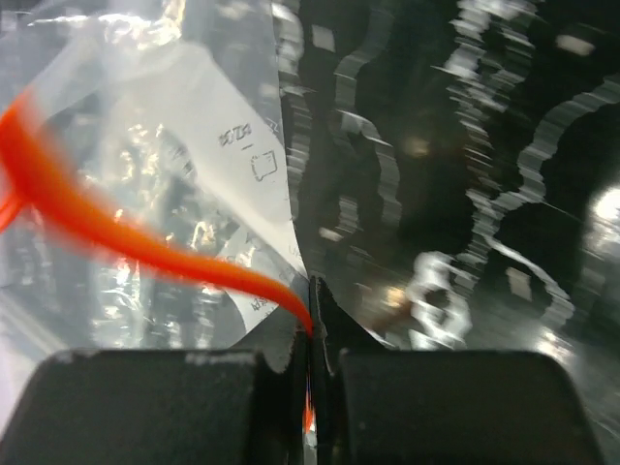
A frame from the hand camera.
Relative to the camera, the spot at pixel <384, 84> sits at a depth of 16.7 cm.
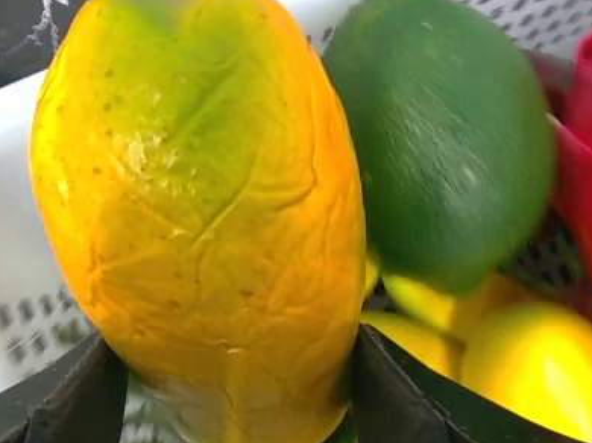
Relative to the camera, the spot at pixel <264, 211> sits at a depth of 9.5 cm.
